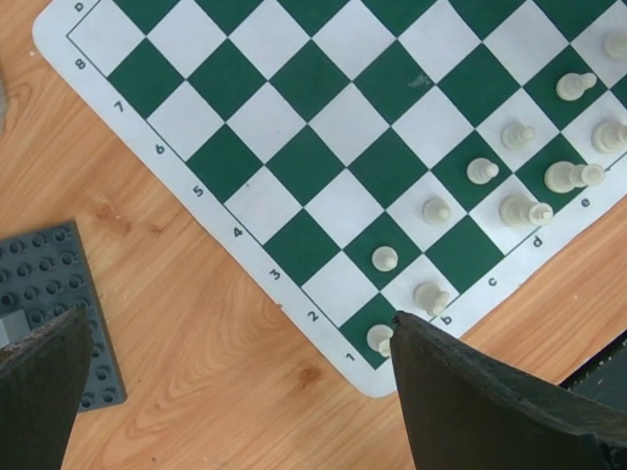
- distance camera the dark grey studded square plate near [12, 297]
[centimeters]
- 32.5 centimeters.
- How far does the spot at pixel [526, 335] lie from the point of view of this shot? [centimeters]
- The depth is 36.0 centimeters.
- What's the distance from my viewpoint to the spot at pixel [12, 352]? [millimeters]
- Maybe 99 millimeters.
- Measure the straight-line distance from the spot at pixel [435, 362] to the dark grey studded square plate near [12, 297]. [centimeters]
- Close to 30.7 centimeters.
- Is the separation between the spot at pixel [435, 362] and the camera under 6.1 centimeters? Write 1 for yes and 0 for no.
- 0
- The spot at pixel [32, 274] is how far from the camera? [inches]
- 12.9 inches.
